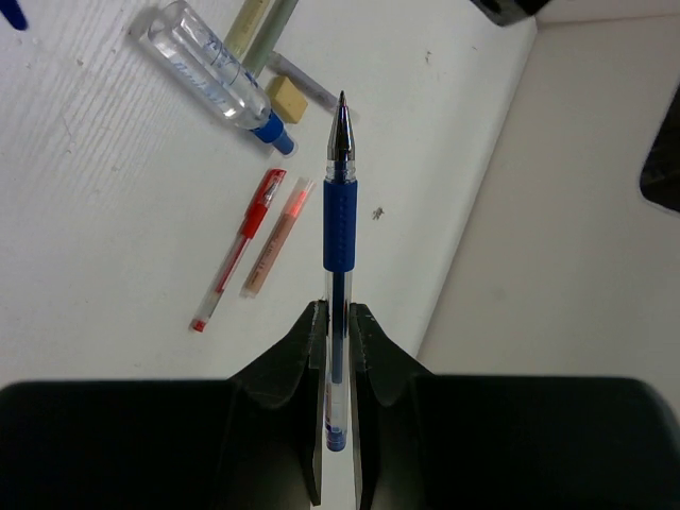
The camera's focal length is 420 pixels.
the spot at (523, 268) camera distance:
64 centimetres.
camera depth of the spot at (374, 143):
46 centimetres.
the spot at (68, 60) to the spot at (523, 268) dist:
61 centimetres.
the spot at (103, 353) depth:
28 centimetres.
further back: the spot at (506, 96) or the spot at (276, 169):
The spot at (506, 96).
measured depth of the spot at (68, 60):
22 centimetres.
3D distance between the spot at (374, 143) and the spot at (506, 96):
40 centimetres.
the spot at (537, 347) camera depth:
60 centimetres.
